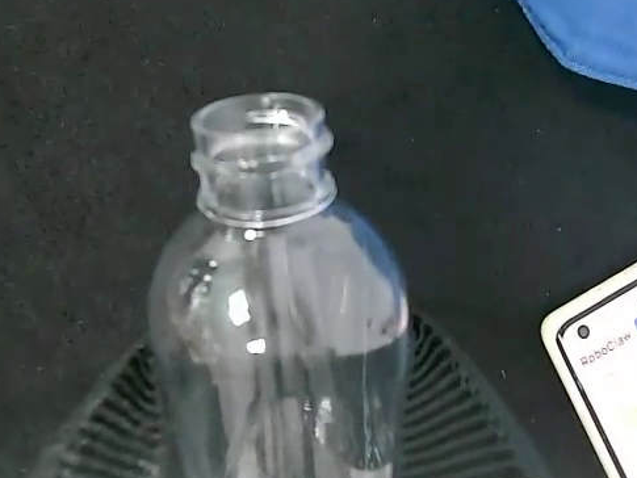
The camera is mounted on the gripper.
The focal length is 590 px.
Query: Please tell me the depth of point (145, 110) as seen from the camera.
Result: 202 mm
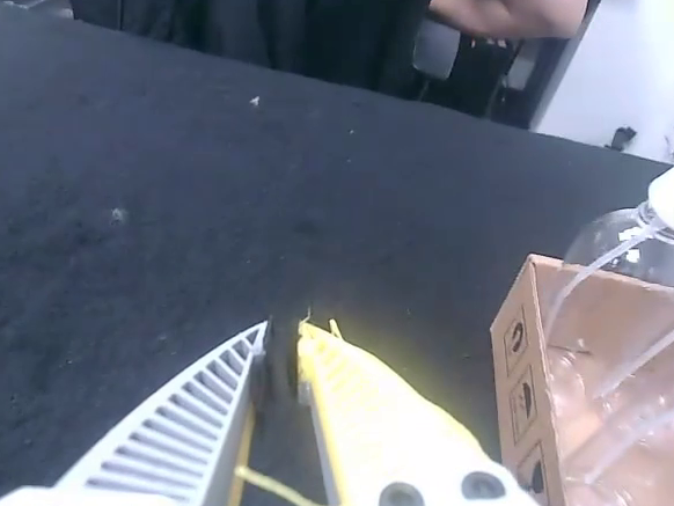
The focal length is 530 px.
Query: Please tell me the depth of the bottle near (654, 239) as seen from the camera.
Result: 183 mm
